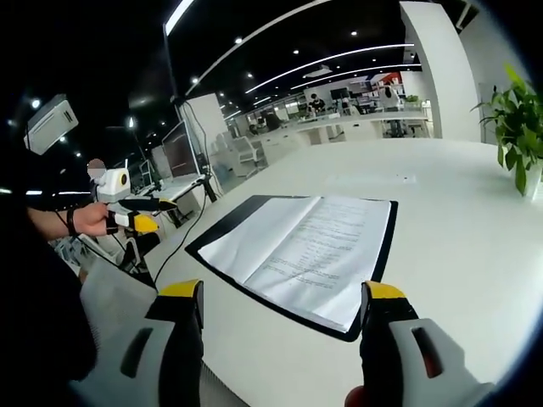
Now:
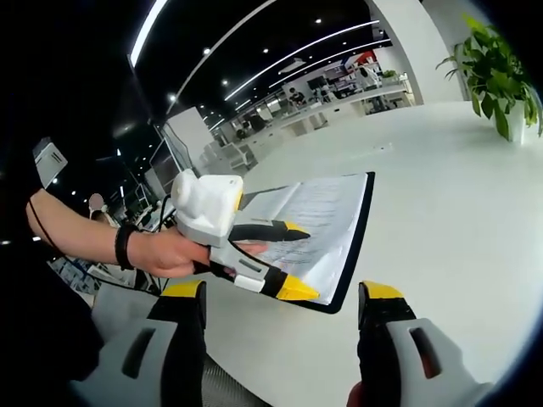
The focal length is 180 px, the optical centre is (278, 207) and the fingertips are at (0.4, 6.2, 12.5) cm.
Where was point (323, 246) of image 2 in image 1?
[345, 272]
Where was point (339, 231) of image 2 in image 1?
[362, 259]
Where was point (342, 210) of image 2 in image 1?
[365, 236]
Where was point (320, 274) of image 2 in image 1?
[342, 303]
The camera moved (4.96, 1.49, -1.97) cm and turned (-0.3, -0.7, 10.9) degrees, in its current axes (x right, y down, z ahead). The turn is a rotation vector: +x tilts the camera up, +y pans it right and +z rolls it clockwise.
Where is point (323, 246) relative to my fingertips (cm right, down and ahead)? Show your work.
Match in image 1: (345, 272)
Lens distortion: too large to triangulate
Depth: about 25.5 cm
Right of the camera: about 6.7 cm
Down from the camera: about 5.8 cm
From the fingertips = (right, down, depth) - fingertips = (6.7, 5.8, 25.5) - (0.4, 6.2, 12.5) = (6.3, -0.4, 13.0) cm
Between the fingers? no
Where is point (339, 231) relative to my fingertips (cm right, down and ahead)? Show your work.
Match in image 1: (362, 259)
Lens distortion: too large to triangulate
Depth: about 26.5 cm
Right of the camera: about 9.5 cm
Down from the camera: about 3.8 cm
From the fingertips = (right, down, depth) - fingertips = (9.5, 3.8, 26.5) - (0.4, 6.2, 12.5) = (9.1, -2.4, 14.0) cm
Between the fingers? no
